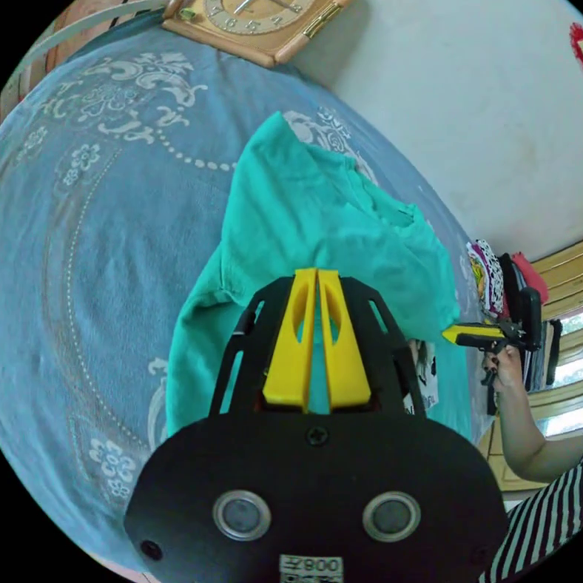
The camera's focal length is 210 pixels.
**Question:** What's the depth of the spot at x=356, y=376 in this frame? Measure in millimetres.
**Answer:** About 67 mm.

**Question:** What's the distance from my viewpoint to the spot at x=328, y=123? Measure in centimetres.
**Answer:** About 41.7 cm.

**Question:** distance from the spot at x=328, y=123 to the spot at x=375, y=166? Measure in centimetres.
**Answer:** About 17.4 cm.

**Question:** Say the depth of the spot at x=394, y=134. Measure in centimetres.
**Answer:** About 60.3 cm.

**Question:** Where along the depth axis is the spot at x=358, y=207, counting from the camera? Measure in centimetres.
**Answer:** About 36.0 cm.

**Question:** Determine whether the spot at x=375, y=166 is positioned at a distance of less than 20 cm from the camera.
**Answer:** No.

